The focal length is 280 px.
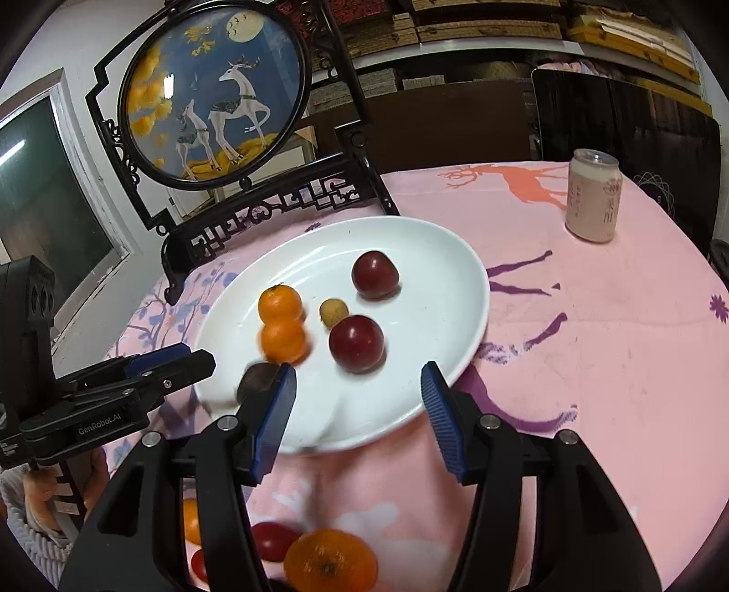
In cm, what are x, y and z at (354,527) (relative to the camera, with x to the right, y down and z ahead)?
(-0.3, 13.0, 11.9)

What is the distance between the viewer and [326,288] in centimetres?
27.9

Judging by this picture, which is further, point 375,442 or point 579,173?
point 579,173

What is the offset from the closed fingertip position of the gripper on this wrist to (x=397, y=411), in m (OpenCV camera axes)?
(0.019, 0.027, 0.018)

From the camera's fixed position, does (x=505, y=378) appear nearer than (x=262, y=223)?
Yes

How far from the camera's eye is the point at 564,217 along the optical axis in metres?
0.263

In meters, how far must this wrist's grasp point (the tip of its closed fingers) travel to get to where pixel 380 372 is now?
0.063

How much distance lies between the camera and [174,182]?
332 millimetres

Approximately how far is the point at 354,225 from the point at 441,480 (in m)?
0.267

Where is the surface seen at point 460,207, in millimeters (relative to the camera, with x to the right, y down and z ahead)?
(130, -118, 337)

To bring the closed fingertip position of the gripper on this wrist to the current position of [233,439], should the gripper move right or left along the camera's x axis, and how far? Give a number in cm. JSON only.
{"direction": "left", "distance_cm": 3.9}

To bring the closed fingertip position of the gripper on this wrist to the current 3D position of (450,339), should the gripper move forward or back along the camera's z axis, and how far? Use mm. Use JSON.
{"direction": "forward", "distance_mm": 53}

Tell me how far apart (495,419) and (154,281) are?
1.425 meters

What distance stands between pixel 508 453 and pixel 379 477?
106 mm

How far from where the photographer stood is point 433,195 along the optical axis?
1.243 ft

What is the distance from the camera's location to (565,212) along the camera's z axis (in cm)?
26.9

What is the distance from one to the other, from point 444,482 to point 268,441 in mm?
108

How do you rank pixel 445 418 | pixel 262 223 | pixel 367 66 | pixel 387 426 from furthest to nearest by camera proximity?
pixel 367 66, pixel 262 223, pixel 387 426, pixel 445 418

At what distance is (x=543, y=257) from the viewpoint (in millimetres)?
227

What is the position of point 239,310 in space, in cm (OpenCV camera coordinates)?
(-12.8, 1.3, 27.6)

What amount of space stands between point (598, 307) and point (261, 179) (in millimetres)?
1297

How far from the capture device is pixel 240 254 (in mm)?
419

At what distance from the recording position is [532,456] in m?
0.064

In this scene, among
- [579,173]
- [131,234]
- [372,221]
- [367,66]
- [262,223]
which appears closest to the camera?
[579,173]

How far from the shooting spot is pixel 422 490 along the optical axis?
0.127m

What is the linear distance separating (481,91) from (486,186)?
677 millimetres

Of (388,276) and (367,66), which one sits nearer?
(388,276)
